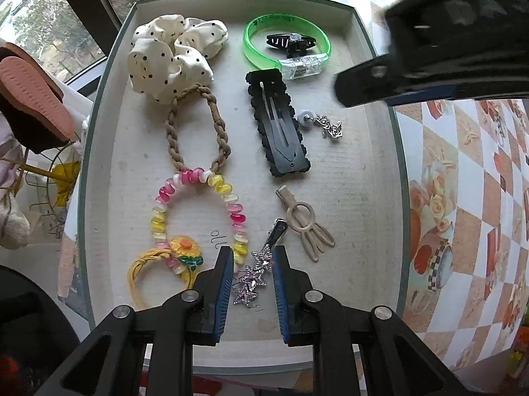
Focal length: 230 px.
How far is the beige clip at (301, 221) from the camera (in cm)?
15.1
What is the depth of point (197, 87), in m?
0.13
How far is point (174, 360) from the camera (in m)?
0.05
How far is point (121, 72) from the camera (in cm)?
14.2
